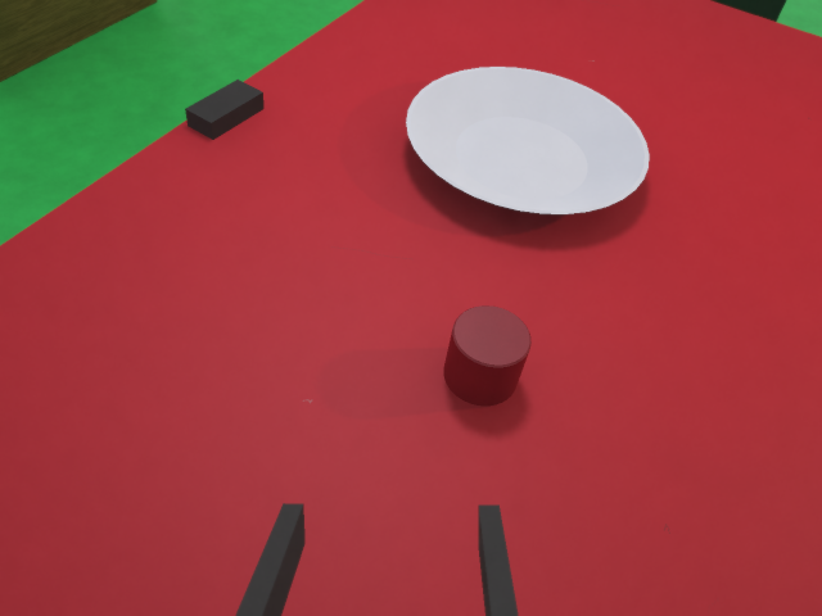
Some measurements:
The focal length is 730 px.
side shift to align with the plate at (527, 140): 0.072 meters right
left or right from the gripper to the block: left
pixel (433, 570) sideways correction: 0.009 meters right
the cylinder sideways distance from gripper: 0.033 meters right
